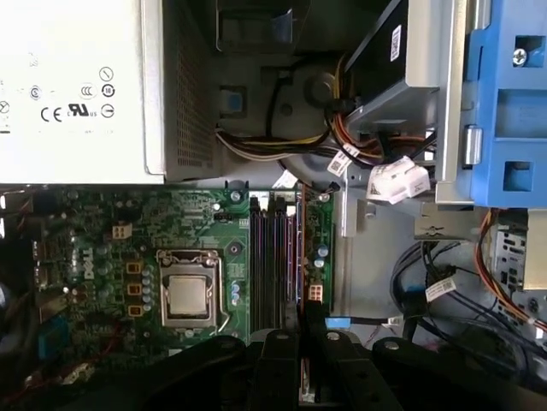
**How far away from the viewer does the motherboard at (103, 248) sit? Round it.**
27 cm

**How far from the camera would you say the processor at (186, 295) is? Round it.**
28 cm

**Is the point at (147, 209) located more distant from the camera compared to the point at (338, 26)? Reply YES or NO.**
YES

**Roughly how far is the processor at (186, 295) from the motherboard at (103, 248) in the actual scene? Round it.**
8 cm

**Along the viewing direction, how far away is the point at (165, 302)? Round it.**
28 cm

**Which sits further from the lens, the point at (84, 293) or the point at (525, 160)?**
The point at (84, 293)

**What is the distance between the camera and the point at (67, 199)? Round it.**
27 cm

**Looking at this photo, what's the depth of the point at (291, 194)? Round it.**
28 cm

